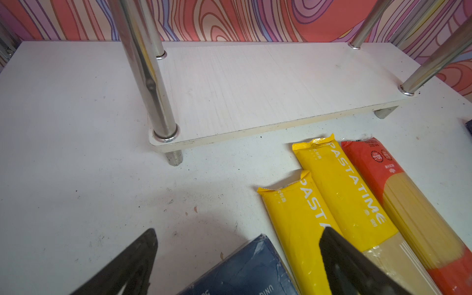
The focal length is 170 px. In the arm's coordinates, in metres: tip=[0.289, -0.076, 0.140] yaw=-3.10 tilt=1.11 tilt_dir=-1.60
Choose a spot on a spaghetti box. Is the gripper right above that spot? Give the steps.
Spaghetti box: pixel (251, 272)
Spot straight below the gripper: (220, 258)
Offset right in the picture ≈ 0.020 m
Offset up in the picture ≈ -0.014 m
Picture right, in the arm's axes = (cos(yaw), sin(yaw)) = (cos(-3.10), sin(-3.10)) = (-0.999, -0.042)
Picture up, in the arm's axes = (-sin(yaw), cos(yaw)) = (0.042, -0.999)
Move = offset right × picture right + offset up × picture up = 0.020 × (-0.999, -0.042) + (-0.014) × (0.042, -0.999) = (-0.021, 0.013) m
New position = tip + move = (0.289, -0.076) + (-0.021, 0.013) = (0.268, -0.063) m
Distance to move = √((-0.021)² + 0.013²) = 0.025 m
Lined up (within 0.02 m)? 0.025 ≥ 0.02, so no
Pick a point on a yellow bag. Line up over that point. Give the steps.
Yellow bag: pixel (300, 215)
Spot straight below the gripper: (220, 258)
Offset right in the picture ≈ 0.098 m
Offset up in the picture ≈ 0.041 m
Picture right, in the arm's axes = (cos(yaw), sin(yaw)) = (cos(-3.10), sin(-3.10)) = (-0.999, -0.042)
Picture up, in the arm's axes = (-sin(yaw), cos(yaw)) = (0.042, -0.999)
Move = offset right × picture right + offset up × picture up = 0.098 × (-0.999, -0.042) + 0.041 × (0.042, -0.999) = (-0.096, -0.045) m
New position = tip + move = (0.289, -0.076) + (-0.096, -0.045) = (0.193, -0.121) m
Distance to move = √((-0.096)² + (-0.045)²) = 0.106 m
Lined up before moving (within 0.02 m)? 0.106 ≥ 0.02, so no
